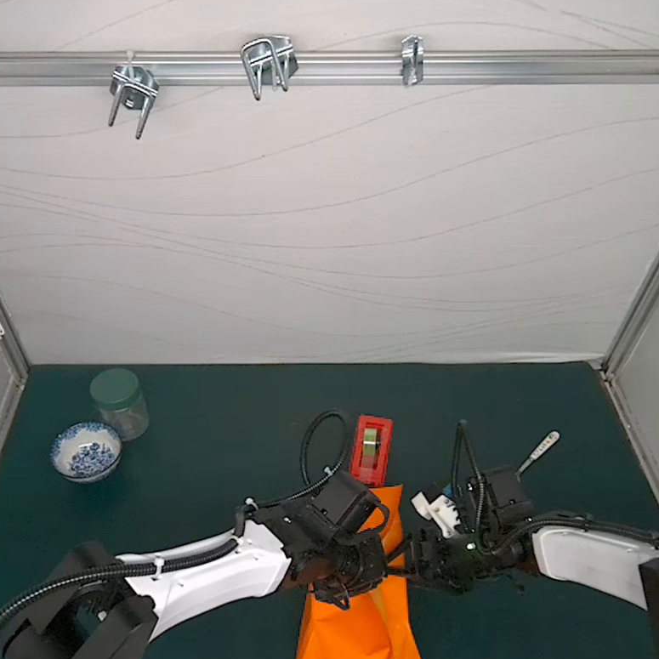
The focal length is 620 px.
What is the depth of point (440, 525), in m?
0.861
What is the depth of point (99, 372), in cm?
107.7
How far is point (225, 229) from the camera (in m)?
1.050
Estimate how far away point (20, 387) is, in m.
1.246
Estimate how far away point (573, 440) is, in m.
1.122
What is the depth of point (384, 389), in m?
1.225
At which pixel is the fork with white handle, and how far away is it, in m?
(553, 436), 1.126 m
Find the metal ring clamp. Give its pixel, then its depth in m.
(412, 67), 0.805 m
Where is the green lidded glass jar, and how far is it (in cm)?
(118, 394), 105.5 cm
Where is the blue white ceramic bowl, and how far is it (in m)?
(85, 451), 1.094 m
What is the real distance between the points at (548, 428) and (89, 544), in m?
0.896
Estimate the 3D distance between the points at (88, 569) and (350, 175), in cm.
72.8
